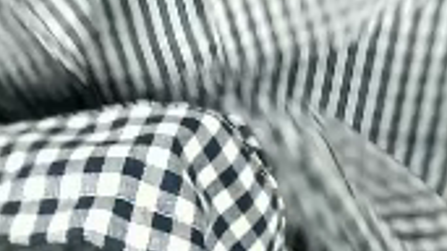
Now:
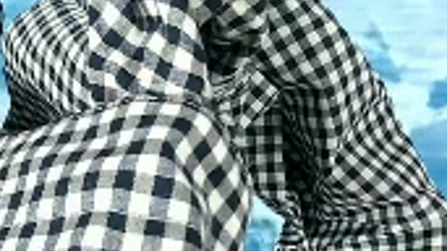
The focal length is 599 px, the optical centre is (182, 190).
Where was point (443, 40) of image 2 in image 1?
out of view
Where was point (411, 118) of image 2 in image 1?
out of view
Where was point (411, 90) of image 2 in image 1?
out of view
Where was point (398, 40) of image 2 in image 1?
out of view
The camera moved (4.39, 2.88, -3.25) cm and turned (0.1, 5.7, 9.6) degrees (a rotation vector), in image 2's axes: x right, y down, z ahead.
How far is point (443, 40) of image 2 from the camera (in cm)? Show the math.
Same point in image 1: out of view, so can't triangulate
Estimated depth ≈ 38.4 cm
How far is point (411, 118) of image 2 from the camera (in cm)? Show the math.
Same point in image 1: out of view, so can't triangulate
Estimated depth ≈ 39.2 cm
